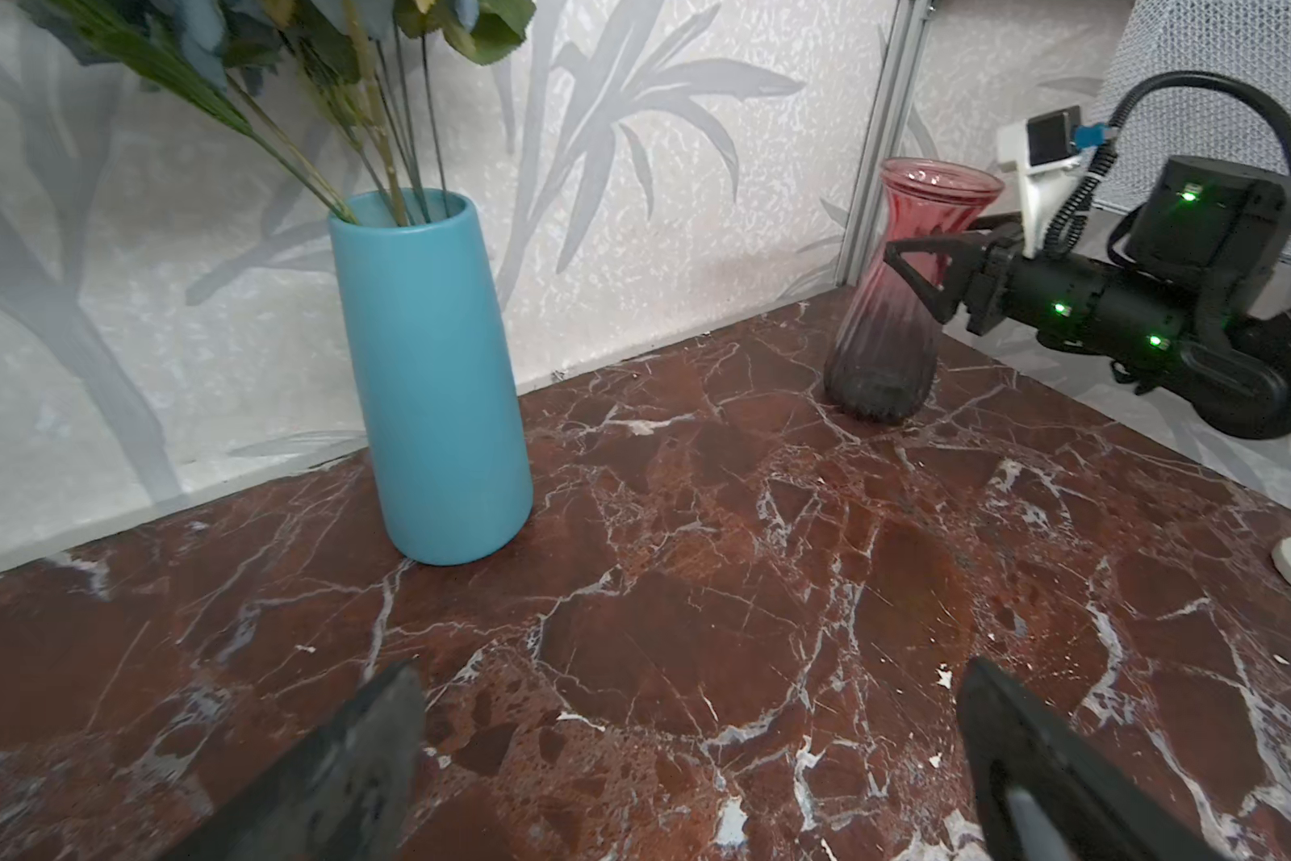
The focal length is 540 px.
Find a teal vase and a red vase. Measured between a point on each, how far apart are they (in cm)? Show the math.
Teal vase: pixel (414, 277), depth ≈ 27.1 cm
Red vase: pixel (882, 357), depth ≈ 51.0 cm
Offset across the image ≈ 32.0 cm
Depth offset = 51.0 - 27.1 = 23.9 cm
Total distance = sqrt(offset across the image^2 + depth offset^2) = sqrt(32.0^2 + 23.9^2) = 39.9 cm
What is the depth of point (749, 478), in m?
0.464
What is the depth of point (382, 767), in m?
0.083
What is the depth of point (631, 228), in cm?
58.2
